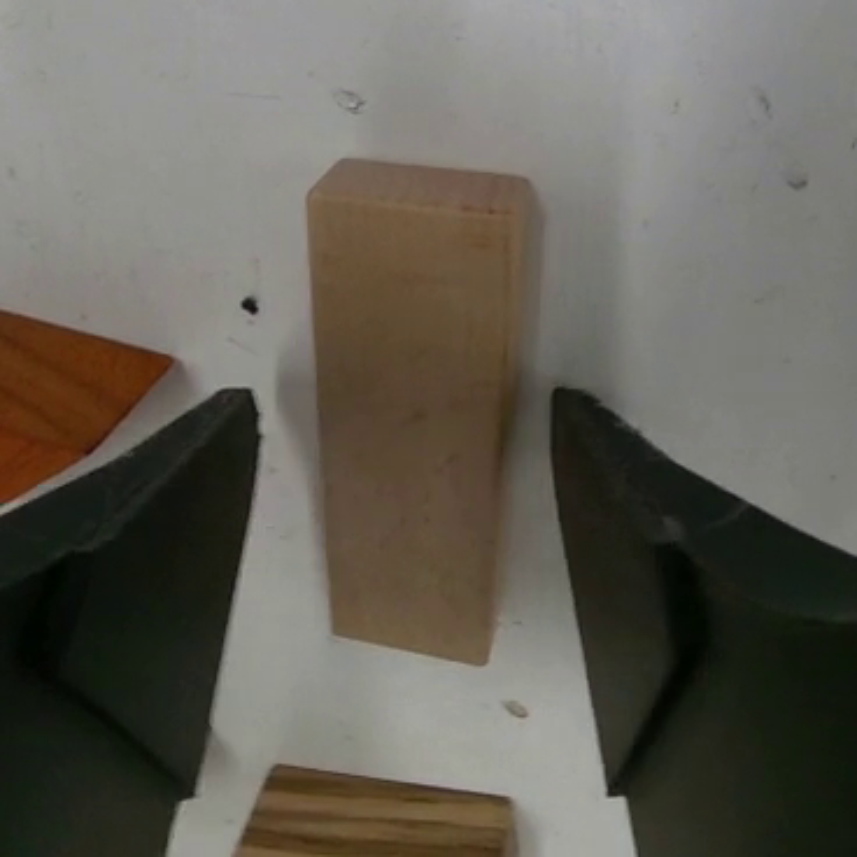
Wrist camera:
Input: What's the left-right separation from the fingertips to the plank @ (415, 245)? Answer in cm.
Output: Should be 0.3 centimeters to the right.
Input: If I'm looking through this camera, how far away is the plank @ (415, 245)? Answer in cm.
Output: Approximately 12.6 centimeters.
